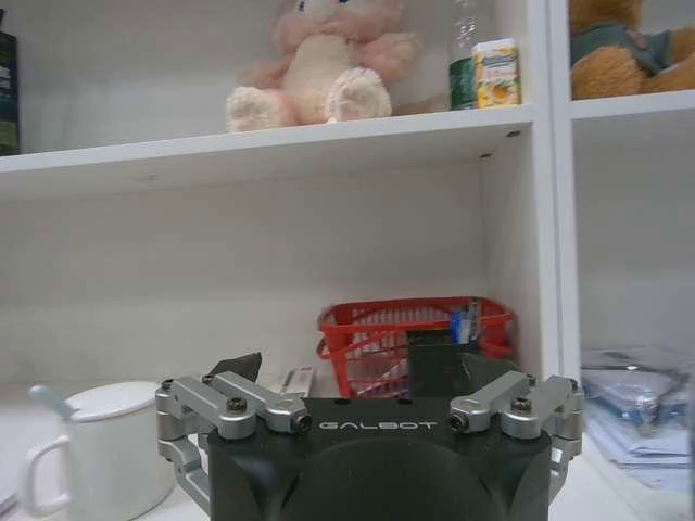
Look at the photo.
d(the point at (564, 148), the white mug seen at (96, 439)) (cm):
51
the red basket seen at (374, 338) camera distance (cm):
51
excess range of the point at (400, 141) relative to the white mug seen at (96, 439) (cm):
14
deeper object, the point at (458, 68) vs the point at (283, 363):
point at (283, 363)
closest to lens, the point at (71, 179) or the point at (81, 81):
point at (71, 179)
